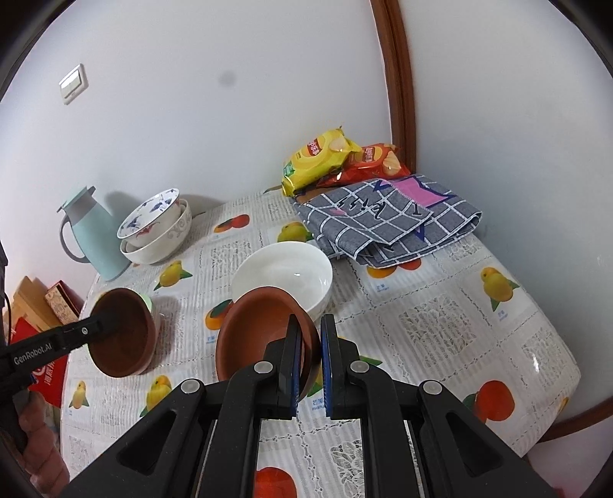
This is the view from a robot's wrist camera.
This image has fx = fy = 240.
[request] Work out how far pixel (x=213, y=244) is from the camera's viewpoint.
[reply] 0.431 meters
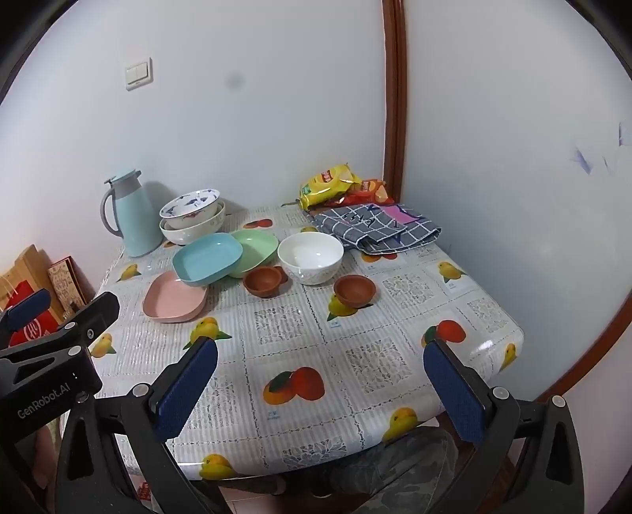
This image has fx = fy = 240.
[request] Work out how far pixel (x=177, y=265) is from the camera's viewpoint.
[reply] 0.430 meters
